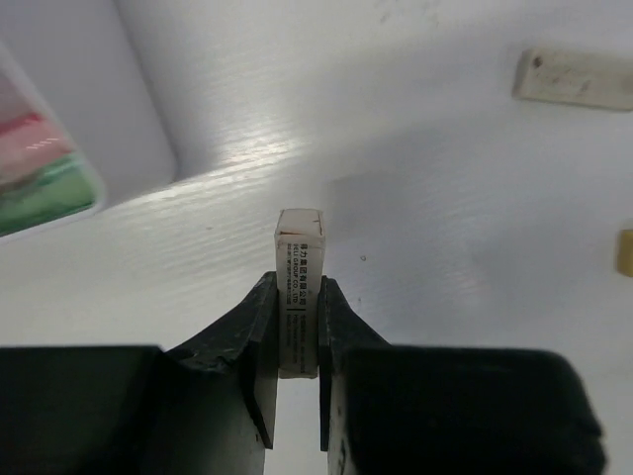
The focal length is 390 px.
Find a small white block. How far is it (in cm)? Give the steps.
Position in the image: (300, 243)
Edge pixels: (300, 209), (300, 377)
Size in pixels = 377 - 209 = 168 px
Real size ~ 5.8 cm
Distance = focal length * real size / size in pixels = 390 * 5.8 / 168 = 13.5 cm
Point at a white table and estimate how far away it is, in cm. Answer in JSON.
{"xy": [445, 247], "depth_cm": 19.5}
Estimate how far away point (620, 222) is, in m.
0.191
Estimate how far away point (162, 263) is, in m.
0.197
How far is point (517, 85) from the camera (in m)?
0.170
